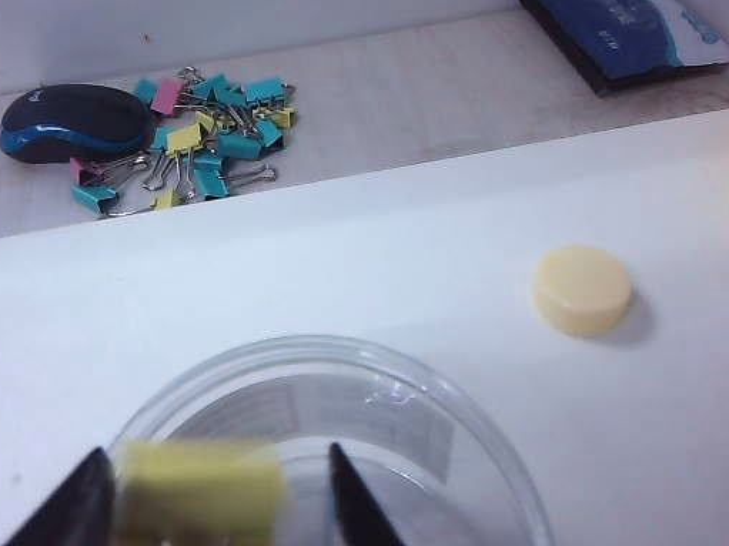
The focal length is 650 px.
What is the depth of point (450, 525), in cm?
18.8
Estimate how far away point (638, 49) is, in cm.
41.5
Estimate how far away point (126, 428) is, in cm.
22.0
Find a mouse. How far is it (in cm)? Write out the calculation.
Location: (76, 123)
Opposite edges: (0, 124), (156, 124)
Size in pixels = 156 - 0 = 156 px
Real size ≈ 9.9 cm
Distance = focal length * real size / size in pixels = 650 * 9.9 / 156 = 41.2 cm
